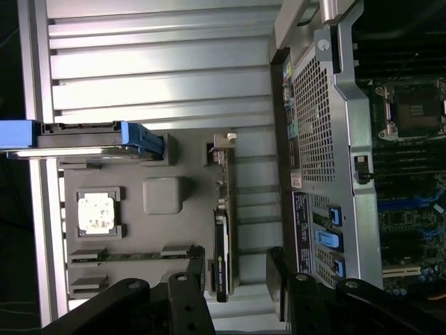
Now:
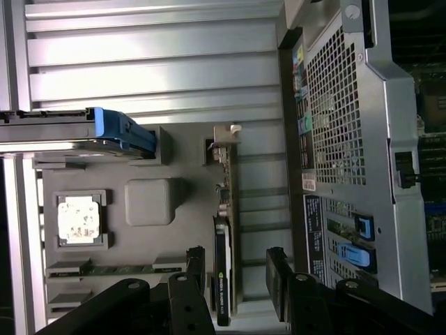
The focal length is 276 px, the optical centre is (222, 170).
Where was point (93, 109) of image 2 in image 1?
[119, 122]
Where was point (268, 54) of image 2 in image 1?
[262, 67]
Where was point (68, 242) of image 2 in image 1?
[87, 233]
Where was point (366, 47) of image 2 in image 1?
[334, 73]
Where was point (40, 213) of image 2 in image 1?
[61, 207]
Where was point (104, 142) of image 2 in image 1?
[127, 147]
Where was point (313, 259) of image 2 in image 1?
[301, 248]
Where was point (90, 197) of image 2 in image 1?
[106, 194]
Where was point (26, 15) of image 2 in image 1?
[50, 34]
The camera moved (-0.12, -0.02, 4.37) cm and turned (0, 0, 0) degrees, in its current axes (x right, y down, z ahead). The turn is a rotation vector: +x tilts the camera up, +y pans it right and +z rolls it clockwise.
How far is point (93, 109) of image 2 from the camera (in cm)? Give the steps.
In image 1: (119, 122)
Lens distortion: small
Without the rotation = (119, 122) rotated by (0, 0, 0) degrees = (119, 122)
Parallax in x = 119 - 93 = 26 px
Pixels from centre = 119 - 222 = -103 px
Depth = (focal length * move right - pixels from centre * move ahead) / parallax = (276 * (-0.12) - (-103) * 4.37) / 26 = (-33.12 - (-450.11)) / 26 = 416.99 / 26 = 16.0 cm
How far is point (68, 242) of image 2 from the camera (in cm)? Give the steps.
In image 1: (87, 233)
Lens distortion: small
Without the rotation = (87, 233) rotated by (0, 0, 0) degrees = (87, 233)
Parallax in x = 87 - 68 = 19 px
Pixels from centre = 87 - 222 = -135 px
Depth = (focal length * move right - pixels from centre * move ahead) / parallax = (276 * (-0.12) - (-135) * 4.37) / 19 = (-33.12 - (-589.95)) / 19 = 556.83 / 19 = 29.3 cm
